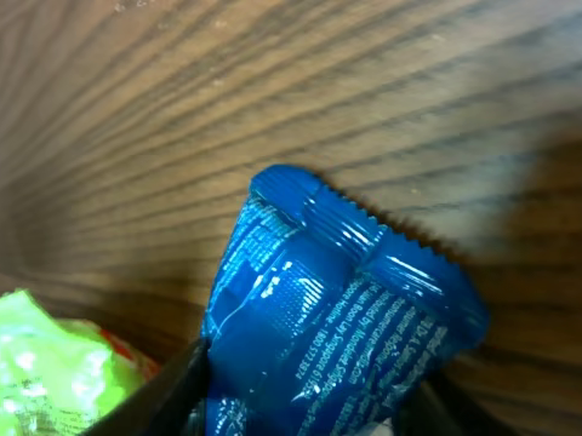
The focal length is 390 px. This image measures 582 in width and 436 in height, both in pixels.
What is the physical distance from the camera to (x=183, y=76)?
0.419 feet

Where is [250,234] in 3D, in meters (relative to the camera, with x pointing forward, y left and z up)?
(0.091, 0.009, -0.004)

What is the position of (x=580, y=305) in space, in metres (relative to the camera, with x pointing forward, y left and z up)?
(0.075, -0.057, -0.017)

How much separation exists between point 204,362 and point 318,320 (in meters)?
0.028

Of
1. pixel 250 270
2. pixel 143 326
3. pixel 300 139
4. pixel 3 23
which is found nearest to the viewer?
pixel 250 270

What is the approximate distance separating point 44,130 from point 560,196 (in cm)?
20.2

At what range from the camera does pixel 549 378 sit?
80mm

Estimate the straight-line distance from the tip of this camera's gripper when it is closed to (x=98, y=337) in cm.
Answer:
5.6

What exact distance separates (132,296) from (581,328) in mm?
148

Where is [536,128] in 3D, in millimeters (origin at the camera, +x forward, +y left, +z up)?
(75, -48, 18)

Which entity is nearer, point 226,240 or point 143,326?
point 226,240

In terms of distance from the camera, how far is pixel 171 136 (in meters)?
0.135

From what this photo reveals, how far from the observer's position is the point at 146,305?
0.156m

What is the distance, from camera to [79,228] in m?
0.177

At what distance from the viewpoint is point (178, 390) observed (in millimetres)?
70

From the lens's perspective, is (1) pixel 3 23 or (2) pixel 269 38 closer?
(2) pixel 269 38

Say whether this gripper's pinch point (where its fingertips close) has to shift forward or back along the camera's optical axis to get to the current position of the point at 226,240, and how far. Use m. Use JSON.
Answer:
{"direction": "forward", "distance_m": 0.032}

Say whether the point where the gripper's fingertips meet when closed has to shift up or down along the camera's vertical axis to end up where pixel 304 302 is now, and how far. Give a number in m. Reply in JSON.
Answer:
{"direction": "up", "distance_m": 0.018}

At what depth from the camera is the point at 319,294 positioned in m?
0.078

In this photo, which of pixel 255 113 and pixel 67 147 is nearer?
pixel 255 113

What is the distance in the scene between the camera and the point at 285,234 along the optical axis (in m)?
0.086

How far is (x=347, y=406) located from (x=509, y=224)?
0.049 m

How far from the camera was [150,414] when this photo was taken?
0.061m

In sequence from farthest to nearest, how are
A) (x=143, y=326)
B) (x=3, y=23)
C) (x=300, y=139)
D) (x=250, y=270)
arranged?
(x=3, y=23) → (x=143, y=326) → (x=300, y=139) → (x=250, y=270)

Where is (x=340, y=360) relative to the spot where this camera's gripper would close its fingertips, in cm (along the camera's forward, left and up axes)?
(-2.1, -0.7, 0.7)

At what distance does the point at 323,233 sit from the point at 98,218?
0.119m

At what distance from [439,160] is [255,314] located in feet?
0.171
